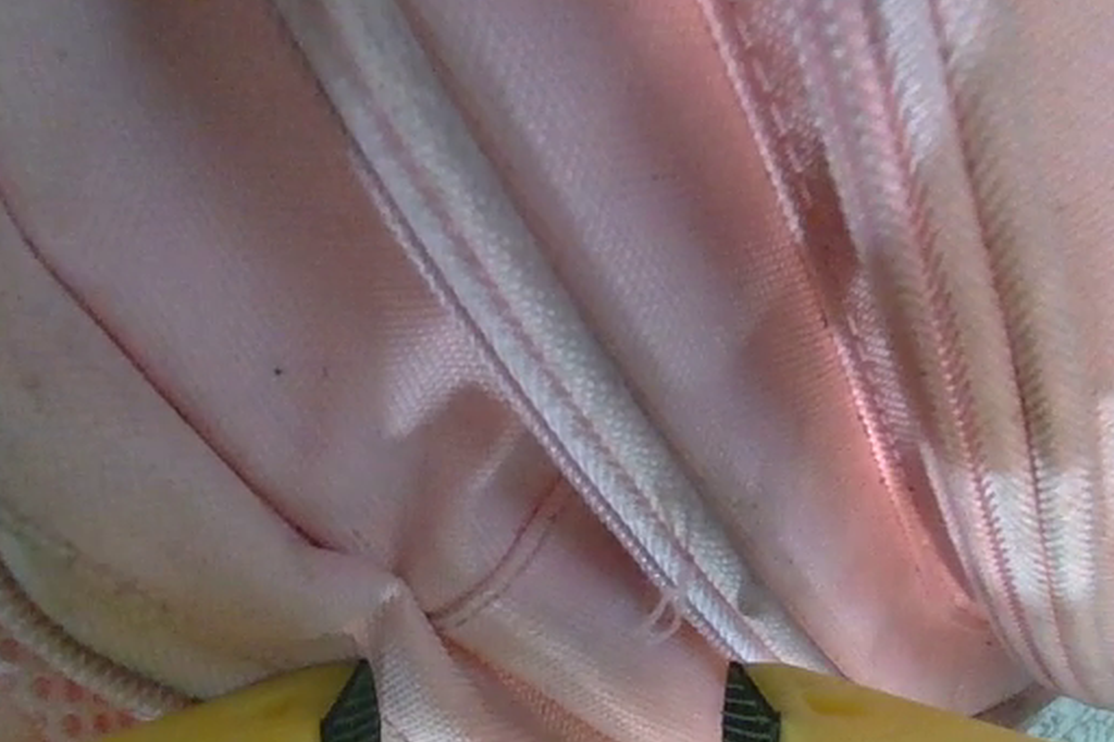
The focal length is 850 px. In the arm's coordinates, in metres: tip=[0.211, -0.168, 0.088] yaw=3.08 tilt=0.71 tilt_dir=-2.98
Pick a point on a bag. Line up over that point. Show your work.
Bag: pixel (555, 292)
Where the gripper would land: (521, 677)
Gap right in the picture ≈ 0.000 m
Gap up in the picture ≈ 0.046 m
Picture right, in the arm's axes = (cos(yaw), sin(yaw)) = (cos(3.08), sin(3.08)) = (-0.998, 0.062)
Picture up, in the arm's axes = (-sin(yaw), cos(yaw)) = (-0.062, -0.998)
Move = gap right × picture right + gap up × picture up = 0.000 × (-0.998, 0.062) + 0.046 × (-0.062, -0.998) = (-0.003, -0.046) m
Target = tip + move = (0.211, -0.168) + (-0.003, -0.046) = (0.208, -0.214) m
Length of the move = √((-0.003)² + (-0.046)²) = 0.046 m
Lined up already (within 0.02 m)? 0.046 ≥ 0.02, so no
